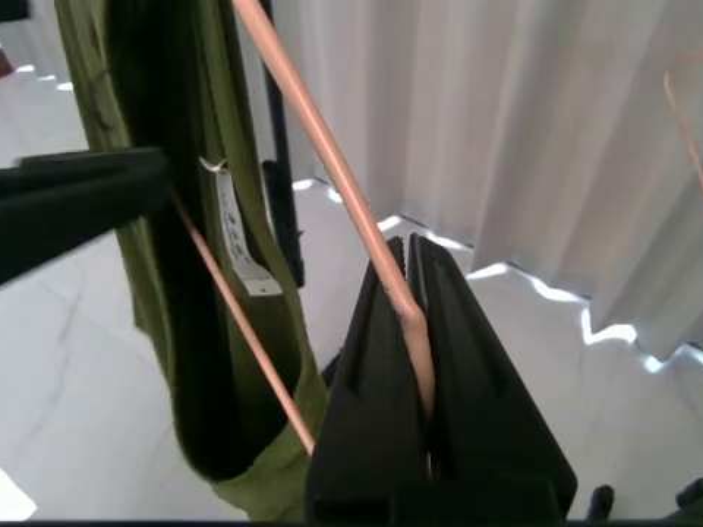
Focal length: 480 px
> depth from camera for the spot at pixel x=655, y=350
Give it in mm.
1276 mm
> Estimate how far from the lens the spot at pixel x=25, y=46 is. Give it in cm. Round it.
229 cm
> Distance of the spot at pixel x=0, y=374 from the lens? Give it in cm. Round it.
134 cm
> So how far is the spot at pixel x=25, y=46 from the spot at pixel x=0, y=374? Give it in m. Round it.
1.75 m
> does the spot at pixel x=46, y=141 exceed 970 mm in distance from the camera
yes
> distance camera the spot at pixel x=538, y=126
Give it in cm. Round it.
116 cm
